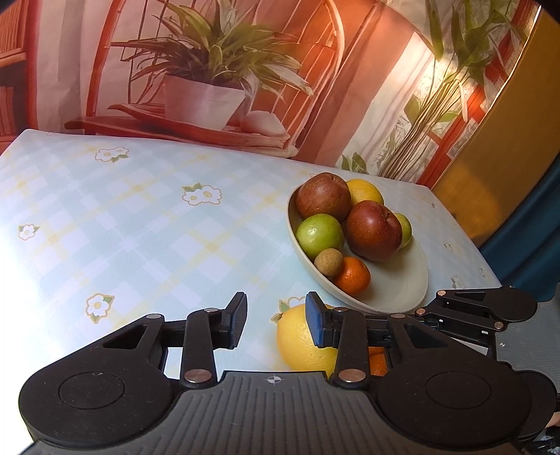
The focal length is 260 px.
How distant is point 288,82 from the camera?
0.396 m

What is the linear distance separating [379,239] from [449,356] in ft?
0.668

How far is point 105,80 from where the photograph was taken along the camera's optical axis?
0.307m

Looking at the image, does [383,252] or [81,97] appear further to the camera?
[81,97]

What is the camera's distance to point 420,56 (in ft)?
1.254

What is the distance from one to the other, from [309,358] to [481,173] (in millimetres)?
830

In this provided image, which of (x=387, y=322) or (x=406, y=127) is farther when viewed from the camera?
(x=406, y=127)

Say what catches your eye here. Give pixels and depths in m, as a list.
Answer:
- counter (140,224): 0.222 m
- printed backdrop (350,70): 0.400 m
- large yellow citrus (298,345): 0.150 m

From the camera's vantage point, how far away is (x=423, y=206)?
493 mm

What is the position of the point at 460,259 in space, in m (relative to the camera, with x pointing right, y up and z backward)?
(0.356, -0.044, -0.408)

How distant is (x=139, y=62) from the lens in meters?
0.305

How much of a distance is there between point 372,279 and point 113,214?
280 mm

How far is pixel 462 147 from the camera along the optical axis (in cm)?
60.7

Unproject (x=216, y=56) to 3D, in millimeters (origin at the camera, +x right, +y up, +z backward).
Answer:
(-91, 283, -334)

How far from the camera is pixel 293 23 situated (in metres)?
0.311

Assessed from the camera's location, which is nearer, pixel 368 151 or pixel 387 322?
pixel 387 322

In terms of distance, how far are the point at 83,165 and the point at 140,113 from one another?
0.615 ft

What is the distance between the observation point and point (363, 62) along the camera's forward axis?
1.275 feet
